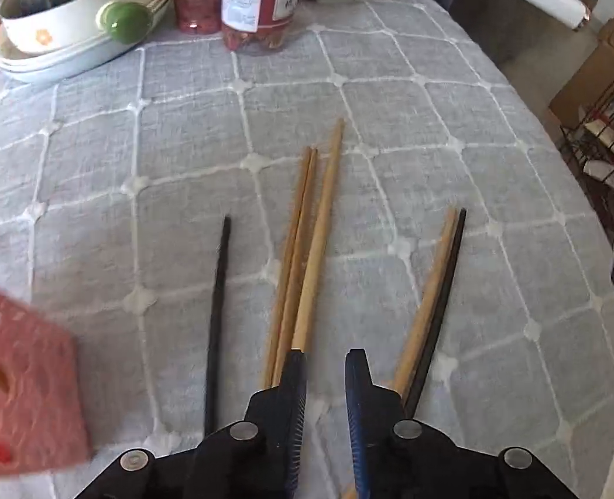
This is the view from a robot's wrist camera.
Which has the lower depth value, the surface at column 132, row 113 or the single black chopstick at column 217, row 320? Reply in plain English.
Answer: Comparing the surface at column 132, row 113 with the single black chopstick at column 217, row 320, the nearer to the camera is the single black chopstick at column 217, row 320.
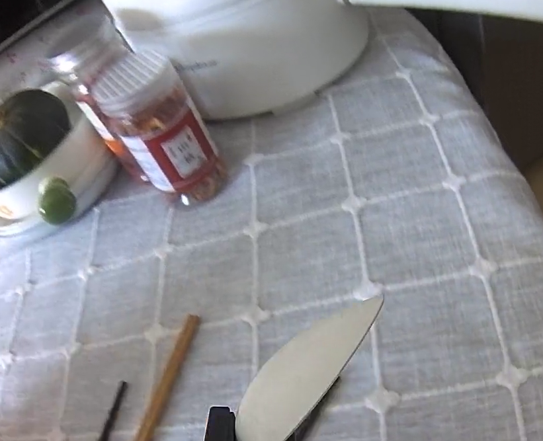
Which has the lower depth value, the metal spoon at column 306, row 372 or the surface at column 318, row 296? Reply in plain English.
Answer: Comparing the metal spoon at column 306, row 372 with the surface at column 318, row 296, the nearer to the camera is the metal spoon at column 306, row 372.
